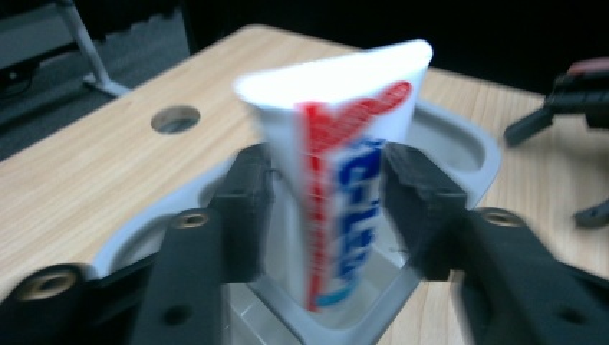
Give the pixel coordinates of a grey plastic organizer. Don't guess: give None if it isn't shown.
460,135

